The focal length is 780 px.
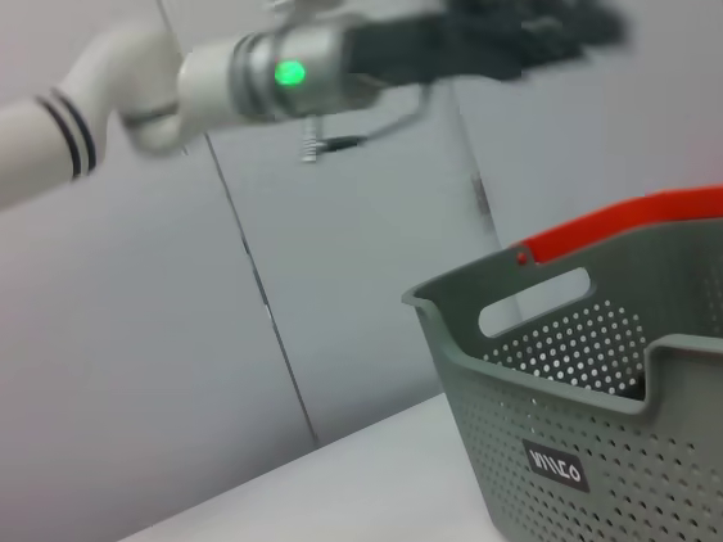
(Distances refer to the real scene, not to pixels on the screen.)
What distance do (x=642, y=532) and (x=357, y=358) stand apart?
613mm

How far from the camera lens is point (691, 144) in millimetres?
680

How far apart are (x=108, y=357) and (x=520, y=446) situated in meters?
0.607

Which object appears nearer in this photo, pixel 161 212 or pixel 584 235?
pixel 584 235

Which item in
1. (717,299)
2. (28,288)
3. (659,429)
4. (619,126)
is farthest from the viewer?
(28,288)

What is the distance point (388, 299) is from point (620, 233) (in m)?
0.383

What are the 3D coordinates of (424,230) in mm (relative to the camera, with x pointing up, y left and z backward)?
(52, -80, -986)

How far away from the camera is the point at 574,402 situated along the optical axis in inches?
15.88

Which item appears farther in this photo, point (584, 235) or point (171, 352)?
point (171, 352)

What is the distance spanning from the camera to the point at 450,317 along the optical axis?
615mm

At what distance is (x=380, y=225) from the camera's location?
97.7cm

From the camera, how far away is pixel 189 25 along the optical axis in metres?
0.913

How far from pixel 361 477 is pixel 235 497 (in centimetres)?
15.1

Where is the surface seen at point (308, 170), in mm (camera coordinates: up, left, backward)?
(124, 65, -955)

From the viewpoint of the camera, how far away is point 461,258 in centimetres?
99.6

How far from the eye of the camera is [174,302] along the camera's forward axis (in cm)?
94.8

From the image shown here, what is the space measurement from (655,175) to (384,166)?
347 millimetres

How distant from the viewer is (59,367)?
93.4 cm

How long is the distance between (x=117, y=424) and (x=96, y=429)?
0.024 meters

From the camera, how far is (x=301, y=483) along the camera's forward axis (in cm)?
82.5

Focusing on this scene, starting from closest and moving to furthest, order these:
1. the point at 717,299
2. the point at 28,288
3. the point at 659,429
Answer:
the point at 659,429 < the point at 717,299 < the point at 28,288

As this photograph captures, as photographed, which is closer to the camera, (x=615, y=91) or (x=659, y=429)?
(x=659, y=429)

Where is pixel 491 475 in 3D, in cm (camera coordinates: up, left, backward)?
(-14.6, -9.2, -55.7)
